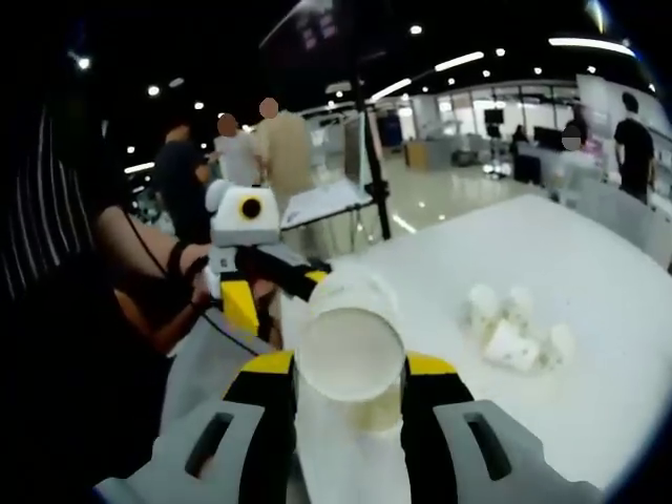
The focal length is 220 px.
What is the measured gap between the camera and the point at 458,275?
470 millimetres

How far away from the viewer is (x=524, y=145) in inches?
115.60

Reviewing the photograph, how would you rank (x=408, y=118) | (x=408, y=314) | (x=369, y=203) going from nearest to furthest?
(x=408, y=314)
(x=369, y=203)
(x=408, y=118)

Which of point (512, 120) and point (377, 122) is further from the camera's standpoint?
point (377, 122)

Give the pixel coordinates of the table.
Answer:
(599, 264)

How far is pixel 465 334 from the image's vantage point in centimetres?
33.2

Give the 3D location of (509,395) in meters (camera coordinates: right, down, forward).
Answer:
(0.233, 0.201, 0.208)

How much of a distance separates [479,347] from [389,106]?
605.0 centimetres

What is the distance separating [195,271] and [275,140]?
123.3cm

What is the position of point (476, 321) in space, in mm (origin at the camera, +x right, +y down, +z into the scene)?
(212, 109, 313)

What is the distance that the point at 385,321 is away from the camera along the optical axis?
0.302 feet

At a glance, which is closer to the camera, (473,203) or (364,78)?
(473,203)

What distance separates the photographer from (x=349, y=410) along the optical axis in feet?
0.87

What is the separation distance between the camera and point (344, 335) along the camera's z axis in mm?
94

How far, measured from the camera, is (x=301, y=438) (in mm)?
232

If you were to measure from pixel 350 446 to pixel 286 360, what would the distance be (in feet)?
0.79

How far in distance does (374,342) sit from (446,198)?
3.62 meters

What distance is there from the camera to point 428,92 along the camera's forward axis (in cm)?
428.0
